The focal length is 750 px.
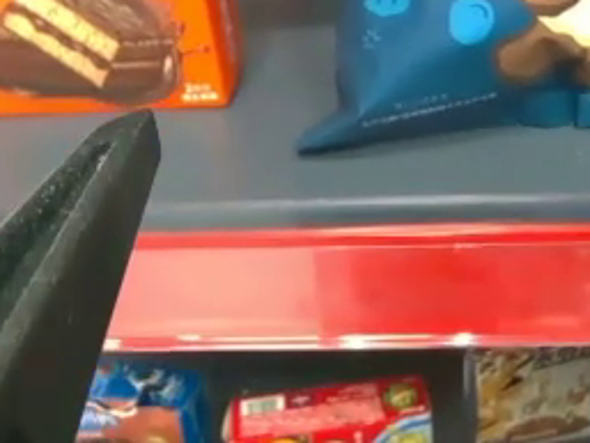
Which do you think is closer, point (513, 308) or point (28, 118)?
point (513, 308)

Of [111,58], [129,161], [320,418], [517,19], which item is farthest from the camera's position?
[320,418]

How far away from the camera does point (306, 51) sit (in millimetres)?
322

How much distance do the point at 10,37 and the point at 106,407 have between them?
34.6cm

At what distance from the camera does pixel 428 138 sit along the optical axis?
0.874 feet

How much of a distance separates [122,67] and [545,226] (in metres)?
0.166

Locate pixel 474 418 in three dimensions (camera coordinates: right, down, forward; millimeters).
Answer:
(141, 154, 579)

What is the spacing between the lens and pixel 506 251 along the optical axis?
9.30 inches

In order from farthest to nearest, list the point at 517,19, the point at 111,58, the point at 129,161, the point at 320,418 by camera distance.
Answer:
the point at 320,418 → the point at 111,58 → the point at 517,19 → the point at 129,161

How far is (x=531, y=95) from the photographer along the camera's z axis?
25.2cm

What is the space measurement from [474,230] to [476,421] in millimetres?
379

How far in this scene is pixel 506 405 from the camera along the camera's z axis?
0.565 m

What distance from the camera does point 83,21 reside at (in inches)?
10.98

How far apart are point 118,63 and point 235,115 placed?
0.155 ft

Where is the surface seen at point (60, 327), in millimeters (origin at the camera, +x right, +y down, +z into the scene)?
(-27, 12, 94)

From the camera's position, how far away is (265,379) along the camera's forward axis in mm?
590

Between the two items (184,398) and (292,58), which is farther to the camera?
(184,398)

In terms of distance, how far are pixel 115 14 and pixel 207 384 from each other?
37.6 centimetres

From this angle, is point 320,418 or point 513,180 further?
point 320,418

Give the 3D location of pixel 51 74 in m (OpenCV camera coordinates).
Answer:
(-0.090, -0.056, 0.294)

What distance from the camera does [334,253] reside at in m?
0.243

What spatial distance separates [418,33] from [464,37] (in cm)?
1.5

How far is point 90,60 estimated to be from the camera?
0.289 metres
